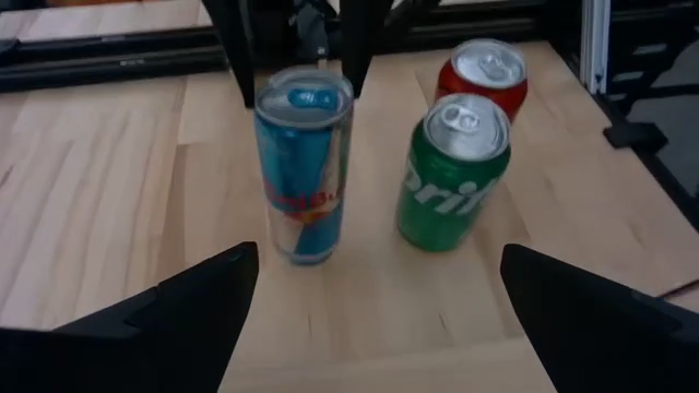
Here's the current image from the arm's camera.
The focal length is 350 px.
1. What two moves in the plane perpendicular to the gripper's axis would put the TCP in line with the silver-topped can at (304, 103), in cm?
3.5 cm to the left and 4.0 cm up
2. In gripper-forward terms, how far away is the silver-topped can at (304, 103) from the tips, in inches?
3.5 in
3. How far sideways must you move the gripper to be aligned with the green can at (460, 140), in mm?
54 mm to the right
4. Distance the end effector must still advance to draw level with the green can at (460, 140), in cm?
11.5 cm
